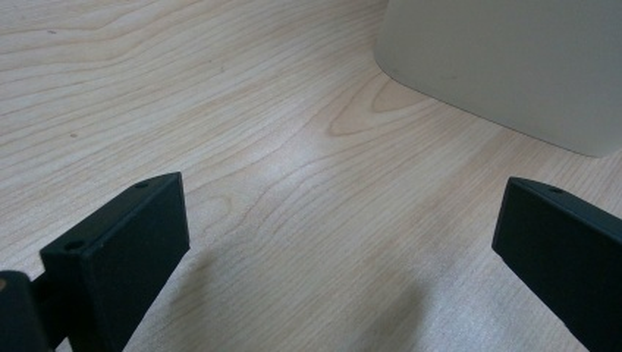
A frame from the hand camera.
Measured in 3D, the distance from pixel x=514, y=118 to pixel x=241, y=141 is 13 cm.
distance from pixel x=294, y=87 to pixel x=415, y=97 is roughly 6 cm
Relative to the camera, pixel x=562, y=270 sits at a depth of 7 cm.
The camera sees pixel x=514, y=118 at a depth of 16 cm.
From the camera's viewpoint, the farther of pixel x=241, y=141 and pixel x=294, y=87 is pixel x=294, y=87.
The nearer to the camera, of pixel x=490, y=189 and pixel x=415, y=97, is pixel x=490, y=189.
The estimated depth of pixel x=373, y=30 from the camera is 19 cm.
